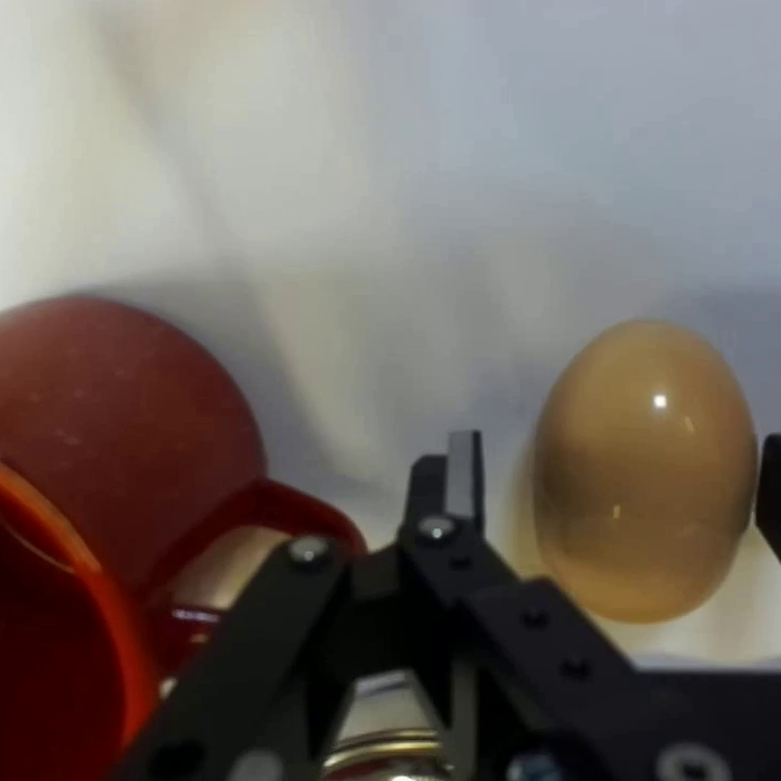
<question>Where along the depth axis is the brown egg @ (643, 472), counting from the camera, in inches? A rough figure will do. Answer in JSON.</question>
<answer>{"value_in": 6}</answer>
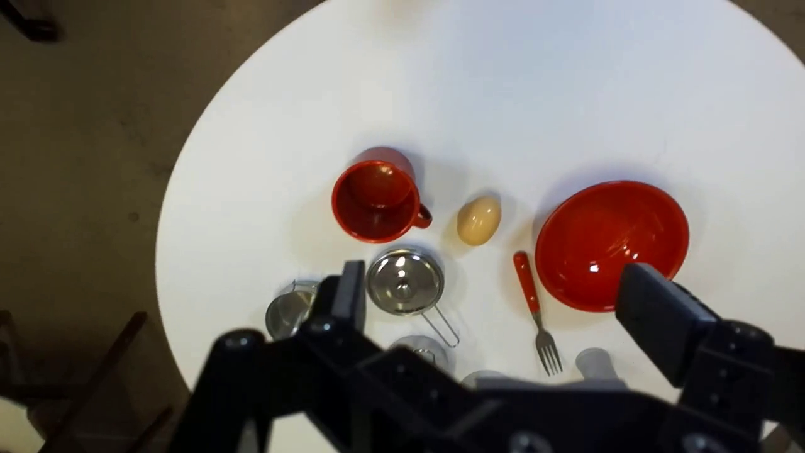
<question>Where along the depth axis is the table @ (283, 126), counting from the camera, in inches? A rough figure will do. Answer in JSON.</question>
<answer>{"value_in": 21}</answer>
